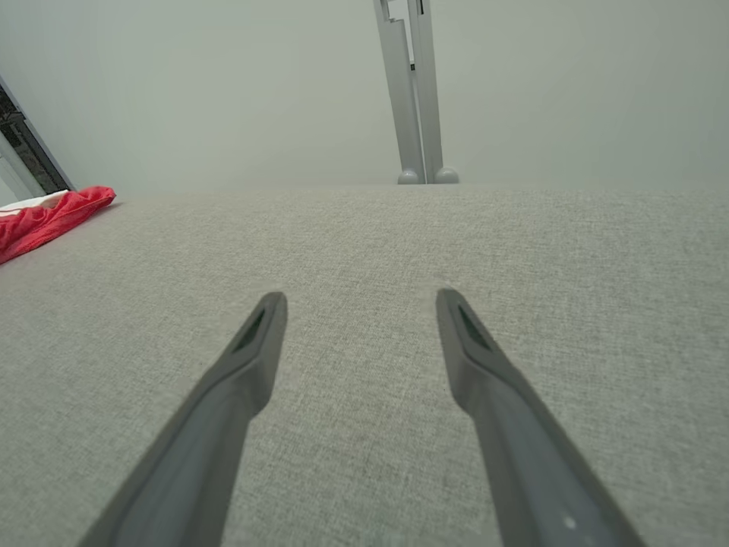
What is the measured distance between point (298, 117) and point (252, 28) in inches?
6.21

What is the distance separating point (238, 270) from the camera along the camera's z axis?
0.847 feet

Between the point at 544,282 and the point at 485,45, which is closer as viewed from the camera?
the point at 544,282

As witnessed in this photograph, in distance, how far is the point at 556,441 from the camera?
2.55 inches

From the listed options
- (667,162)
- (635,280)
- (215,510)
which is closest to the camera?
(215,510)

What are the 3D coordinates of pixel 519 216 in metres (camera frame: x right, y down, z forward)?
(0.103, -0.038, 0.252)

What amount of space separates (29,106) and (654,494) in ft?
4.468

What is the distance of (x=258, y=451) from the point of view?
5.79 inches

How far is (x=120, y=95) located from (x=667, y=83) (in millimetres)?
992

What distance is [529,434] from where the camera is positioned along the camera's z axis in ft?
0.218

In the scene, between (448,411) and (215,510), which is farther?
(448,411)

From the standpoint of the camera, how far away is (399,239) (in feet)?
0.827

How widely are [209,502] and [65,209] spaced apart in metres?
0.519

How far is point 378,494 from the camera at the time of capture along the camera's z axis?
12.7 cm

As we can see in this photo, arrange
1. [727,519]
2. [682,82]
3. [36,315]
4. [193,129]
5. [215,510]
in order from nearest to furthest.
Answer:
[215,510] < [727,519] < [36,315] < [682,82] < [193,129]

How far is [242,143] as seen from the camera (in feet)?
2.504

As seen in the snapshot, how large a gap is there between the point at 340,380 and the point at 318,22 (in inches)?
23.58

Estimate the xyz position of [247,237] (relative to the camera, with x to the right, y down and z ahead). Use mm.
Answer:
(-95, -29, 300)

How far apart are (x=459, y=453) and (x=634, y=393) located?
6.7 centimetres

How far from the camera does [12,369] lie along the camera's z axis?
22.6cm

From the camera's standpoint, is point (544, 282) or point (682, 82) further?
point (682, 82)

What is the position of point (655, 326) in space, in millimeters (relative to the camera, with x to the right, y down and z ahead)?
(121, 22, 158)

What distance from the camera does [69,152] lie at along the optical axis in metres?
0.980
